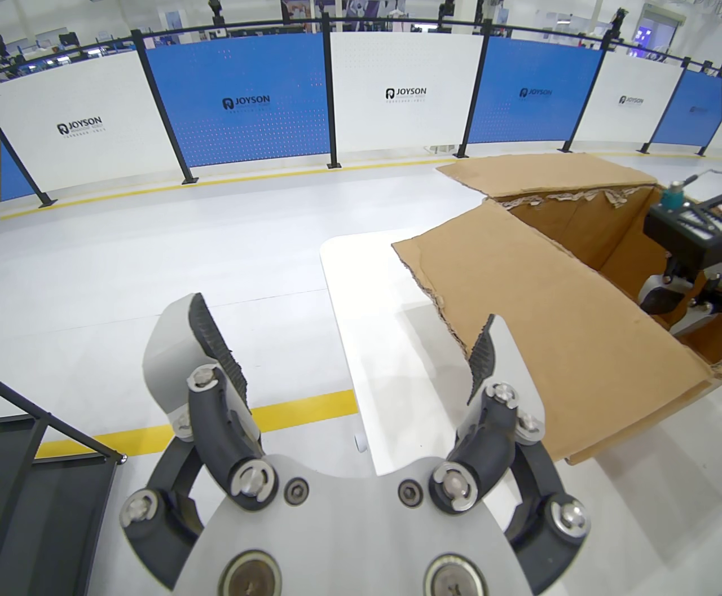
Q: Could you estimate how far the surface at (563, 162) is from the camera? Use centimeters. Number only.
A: 37.1
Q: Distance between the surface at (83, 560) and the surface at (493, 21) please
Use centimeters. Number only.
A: 422.9
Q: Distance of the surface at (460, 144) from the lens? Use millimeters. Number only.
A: 2861
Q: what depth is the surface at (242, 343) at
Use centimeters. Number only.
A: 120.5
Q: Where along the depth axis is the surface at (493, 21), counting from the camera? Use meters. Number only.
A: 2.266
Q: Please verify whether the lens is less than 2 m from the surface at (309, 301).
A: Yes.
